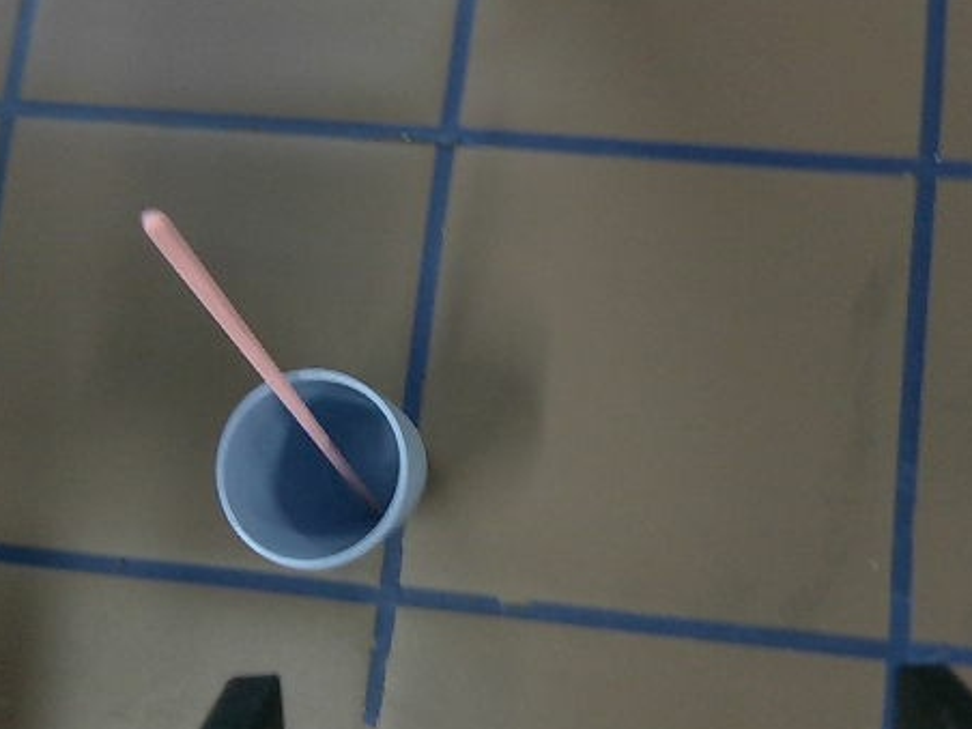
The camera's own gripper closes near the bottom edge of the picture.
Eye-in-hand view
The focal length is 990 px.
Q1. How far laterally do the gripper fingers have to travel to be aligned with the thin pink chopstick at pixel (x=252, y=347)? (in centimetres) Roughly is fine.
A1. Left: 10 centimetres

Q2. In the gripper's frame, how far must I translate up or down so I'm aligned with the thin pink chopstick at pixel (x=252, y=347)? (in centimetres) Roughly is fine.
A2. Up: 3 centimetres

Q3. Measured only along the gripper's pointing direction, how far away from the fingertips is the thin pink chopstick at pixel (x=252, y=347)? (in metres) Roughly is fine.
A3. 0.20 metres

